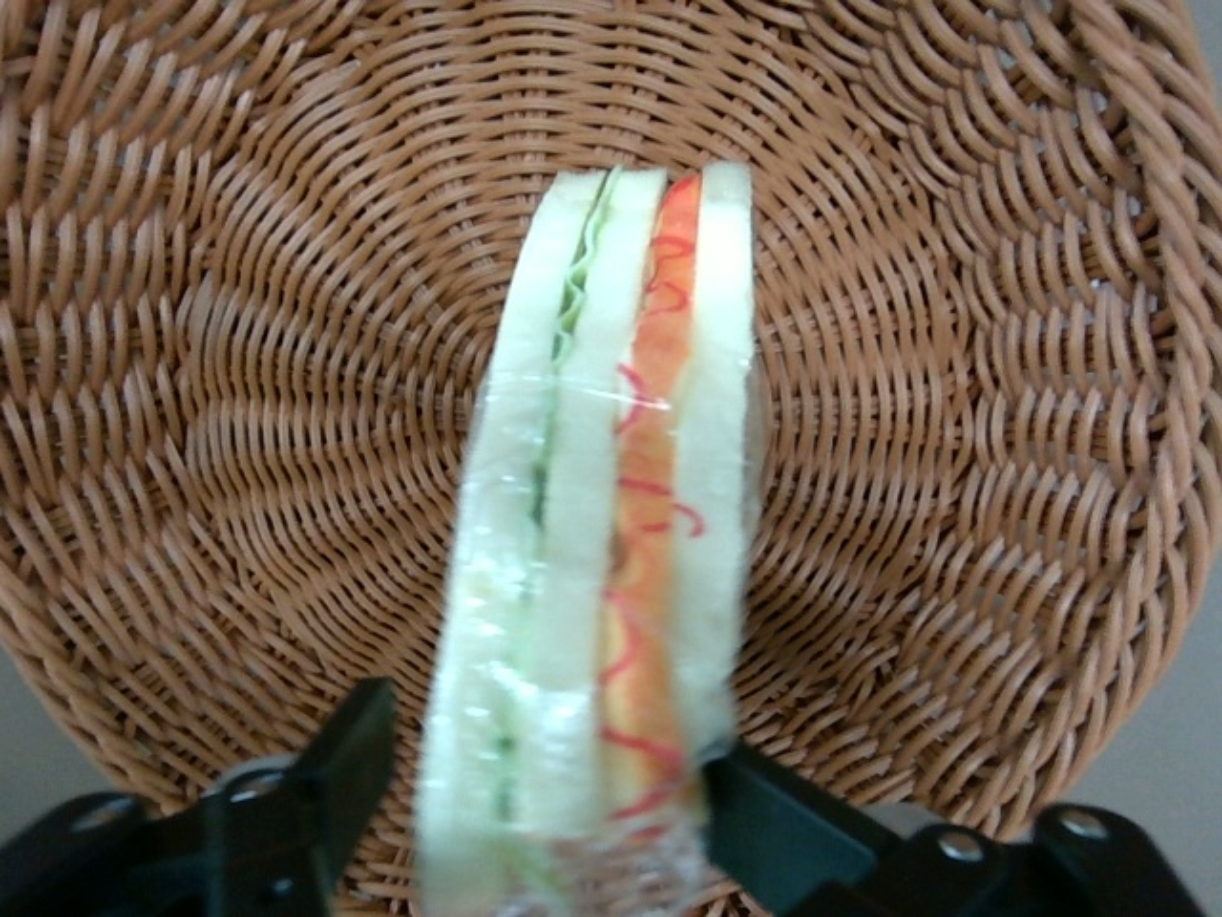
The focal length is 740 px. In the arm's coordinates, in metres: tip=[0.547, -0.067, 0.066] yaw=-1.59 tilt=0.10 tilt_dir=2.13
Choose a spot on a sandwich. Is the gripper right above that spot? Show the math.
Sandwich: at (602, 554)
Spot straight below the gripper: (561, 705)
Error right in the image ~ 0.013 m
Error up in the image ~ 0.045 m
Image right, in the arm's axes = (cos(yaw), sin(yaw)) = (cos(-1.59), sin(-1.59)) = (-0.019, -1.000)
Image up, in the arm's axes = (-sin(yaw), cos(yaw)) = (1.000, -0.019)
Move = error right * image right + error up * image up = 0.013 * (-0.019, -1.000) + 0.045 * (1.000, -0.019) = (0.045, -0.014) m
New position = tip + move = (0.547, -0.067) + (0.045, -0.014) = (0.592, -0.081) m
Distance to move = sqrt(0.045**2 + (-0.014)**2) = 0.047 m
Lined up (within 0.02 m)? 0.047 >= 0.02, so no
